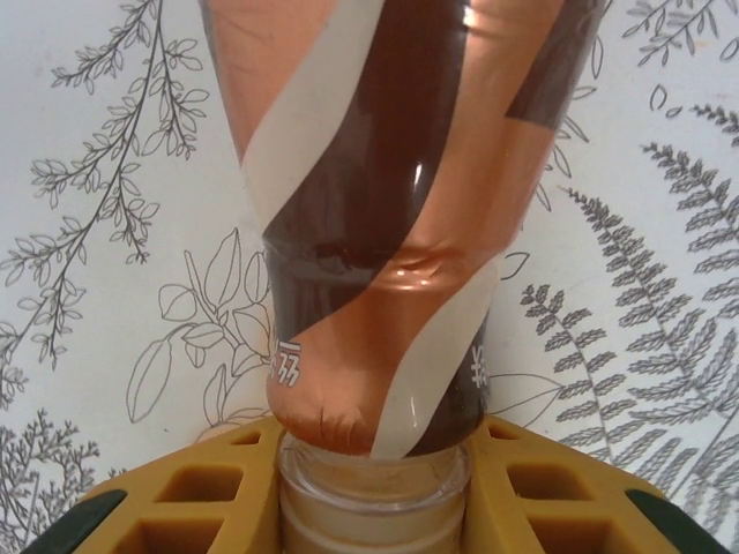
Depth-wise, which is further back, the plastic bottle at pixel 393,231 or the flowered table cloth at pixel 105,290?
=> the flowered table cloth
Say the depth of the spot at pixel 188,165.
=> 10.2cm
Please report the distance between the lens and the spot at pixel 642,285.
=> 9.4cm
Is the spot at pixel 285,442 further back in the scene than the spot at pixel 148,308? (Y/N)
=> N
The spot at pixel 141,172 — depth?
=> 10.3cm
quick q: the spot at pixel 696,289 under 3.8cm from the cam? (Y/N)
=> N
